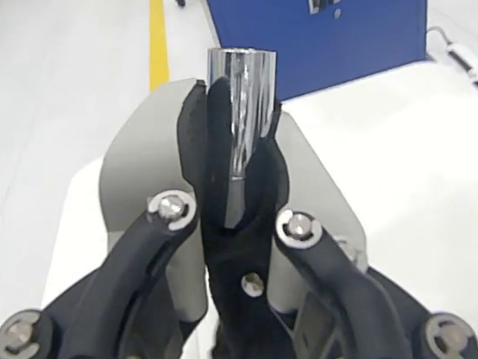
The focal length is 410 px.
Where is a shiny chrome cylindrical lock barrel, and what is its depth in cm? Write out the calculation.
Position in the image: (246, 84)
Edge pixels: (242, 48), (242, 217)
Span in pixels = 217 - 48 = 169 px
True span ~ 4.6 cm
Depth = focal length * true span / span in pixels = 410 * 4.6 / 169 = 11.2 cm
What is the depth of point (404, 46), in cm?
131.8
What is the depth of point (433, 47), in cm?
170.5
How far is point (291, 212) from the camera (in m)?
0.091
